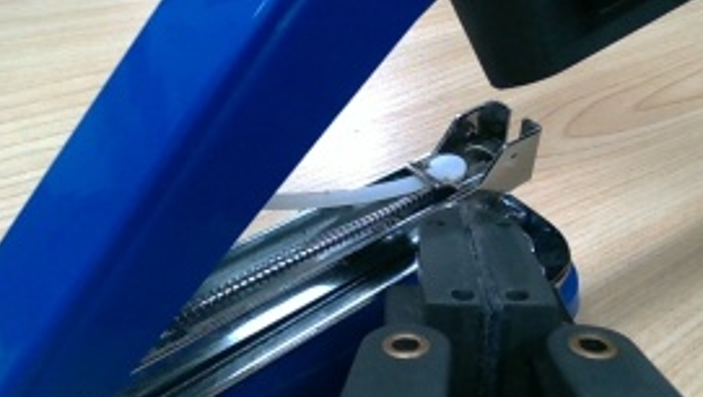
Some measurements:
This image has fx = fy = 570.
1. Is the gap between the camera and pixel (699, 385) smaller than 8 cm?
no
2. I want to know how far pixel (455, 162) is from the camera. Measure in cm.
Around 11.0 cm.
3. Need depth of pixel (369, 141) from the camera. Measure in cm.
Close to 19.1 cm.
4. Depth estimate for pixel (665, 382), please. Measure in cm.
Approximately 5.8 cm.
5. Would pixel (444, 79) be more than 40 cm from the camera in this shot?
no
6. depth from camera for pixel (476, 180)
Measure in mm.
It's roughly 111 mm from the lens.
